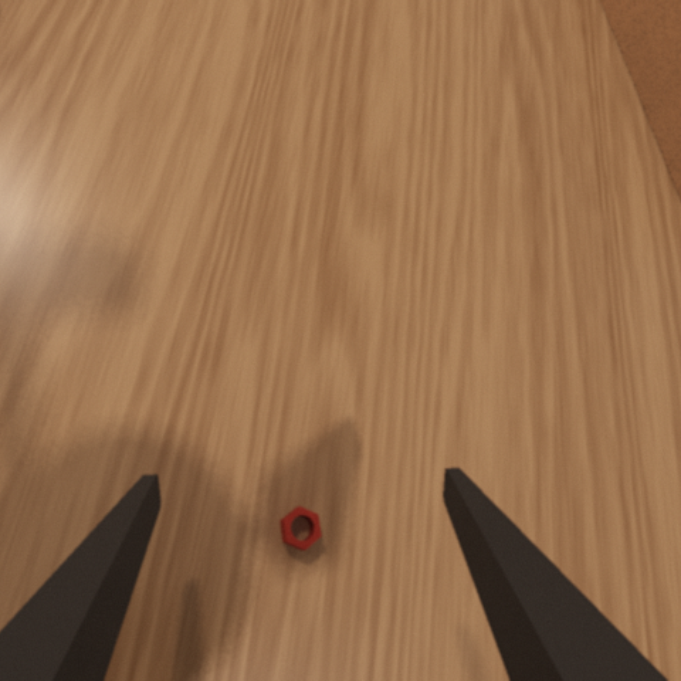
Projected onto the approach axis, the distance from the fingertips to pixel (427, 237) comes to 13 centimeters.
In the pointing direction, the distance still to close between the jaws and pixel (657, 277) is 15 centimeters.
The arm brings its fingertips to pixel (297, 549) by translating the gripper 0 centimeters to the left, 4 centimeters down and 2 centimeters forward.
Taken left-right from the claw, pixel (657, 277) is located 19 centimeters to the right.
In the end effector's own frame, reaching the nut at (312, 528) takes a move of 0 centimeters to the right, 4 centimeters down and 3 centimeters forward.
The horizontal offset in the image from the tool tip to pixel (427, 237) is 6 centimeters to the right.
